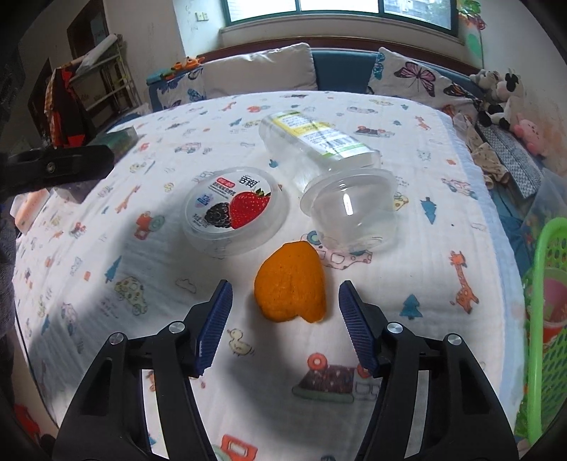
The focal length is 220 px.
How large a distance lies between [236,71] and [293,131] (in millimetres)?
1050

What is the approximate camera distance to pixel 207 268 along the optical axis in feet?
0.515

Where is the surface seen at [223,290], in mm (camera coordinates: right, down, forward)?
(-32, 32, 106)

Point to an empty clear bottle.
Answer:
[315, 141]

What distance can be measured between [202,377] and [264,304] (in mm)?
64

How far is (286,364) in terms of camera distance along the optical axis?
0.359 ft

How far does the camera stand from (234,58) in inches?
33.87

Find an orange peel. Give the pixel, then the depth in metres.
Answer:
[291,281], 0.117 metres

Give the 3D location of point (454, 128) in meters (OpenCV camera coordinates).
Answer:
(0.307, -0.182, 0.276)

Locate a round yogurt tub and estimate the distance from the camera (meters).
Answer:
[235, 209], 0.167 meters

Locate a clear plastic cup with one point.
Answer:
(352,209)

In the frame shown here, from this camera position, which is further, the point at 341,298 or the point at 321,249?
the point at 321,249

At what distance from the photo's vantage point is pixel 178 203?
212 millimetres

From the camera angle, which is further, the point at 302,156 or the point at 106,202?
the point at 106,202

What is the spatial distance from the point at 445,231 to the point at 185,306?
0.709 feet

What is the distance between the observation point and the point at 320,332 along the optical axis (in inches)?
4.72

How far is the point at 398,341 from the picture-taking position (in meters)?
0.065

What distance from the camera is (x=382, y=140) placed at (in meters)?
0.247

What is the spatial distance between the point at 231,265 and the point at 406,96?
1.044 metres

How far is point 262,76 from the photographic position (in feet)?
2.845

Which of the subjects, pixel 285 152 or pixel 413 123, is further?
pixel 413 123
